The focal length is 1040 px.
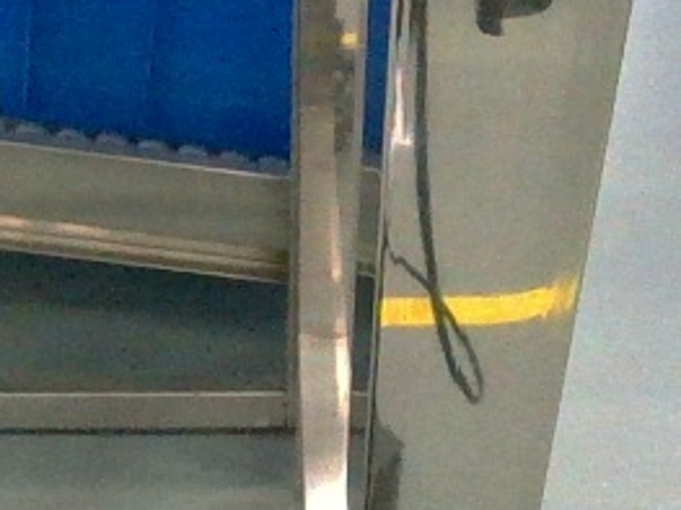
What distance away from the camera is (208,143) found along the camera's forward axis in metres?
0.913

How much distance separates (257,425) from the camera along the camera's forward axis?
953mm

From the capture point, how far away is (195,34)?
855 mm

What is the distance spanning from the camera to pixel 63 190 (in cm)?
85.9
